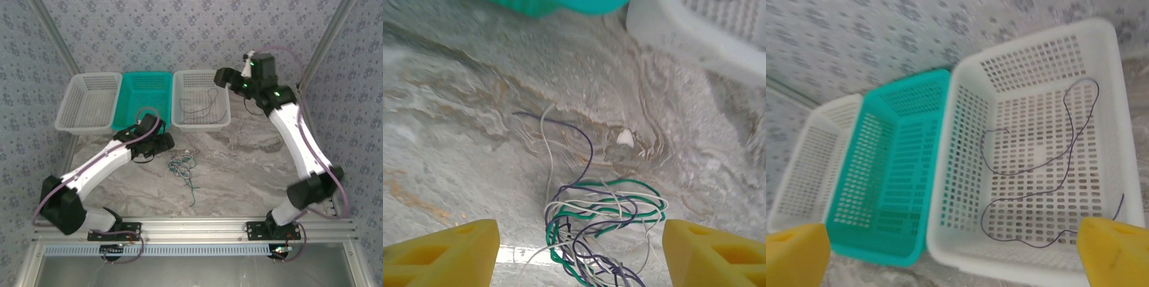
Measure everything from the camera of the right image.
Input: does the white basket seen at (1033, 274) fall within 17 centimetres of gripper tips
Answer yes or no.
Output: No.
